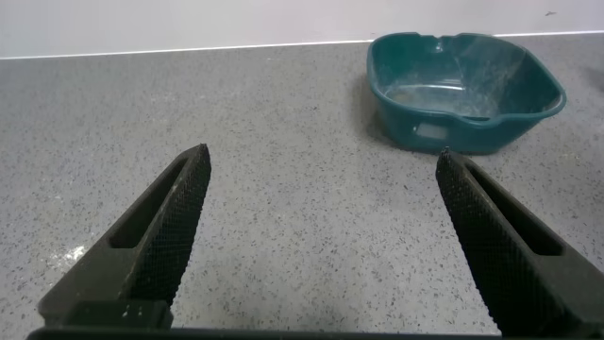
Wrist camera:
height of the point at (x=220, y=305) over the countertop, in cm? Its height is 0.0 cm.
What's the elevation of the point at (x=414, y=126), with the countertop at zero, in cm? Its height is 4.8 cm.
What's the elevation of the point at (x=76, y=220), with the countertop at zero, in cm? It's 0.0 cm up.
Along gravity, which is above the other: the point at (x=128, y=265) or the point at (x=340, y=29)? The point at (x=128, y=265) is higher.
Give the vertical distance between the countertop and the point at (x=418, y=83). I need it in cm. Its height is 1.5 cm.
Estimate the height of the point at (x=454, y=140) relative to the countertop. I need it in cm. It's 3.3 cm up.
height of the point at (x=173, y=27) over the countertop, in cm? It's 5.2 cm up.
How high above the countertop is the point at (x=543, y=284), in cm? Its height is 19.4 cm.
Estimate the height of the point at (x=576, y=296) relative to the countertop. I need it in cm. Its height is 19.6 cm.
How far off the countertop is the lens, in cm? It's 26.4 cm up.
